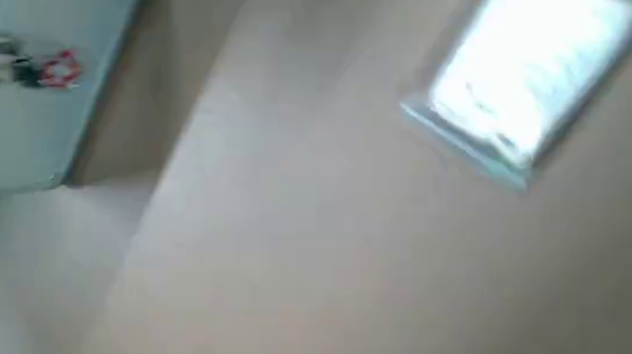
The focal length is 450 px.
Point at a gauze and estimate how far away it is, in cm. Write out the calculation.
Pixel: (530, 54)
Opposite edges: (471, 20), (586, 103)
Span in the image = sqrt((586 - 471)**2 + (103 - 20)**2) = 142 px
True span ~ 8.6 cm
Distance = focal length * true span / span in the image = 450 * 8.6 / 142 = 27.3 cm
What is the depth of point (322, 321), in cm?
36.7
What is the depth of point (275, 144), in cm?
35.2
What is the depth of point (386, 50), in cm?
30.9
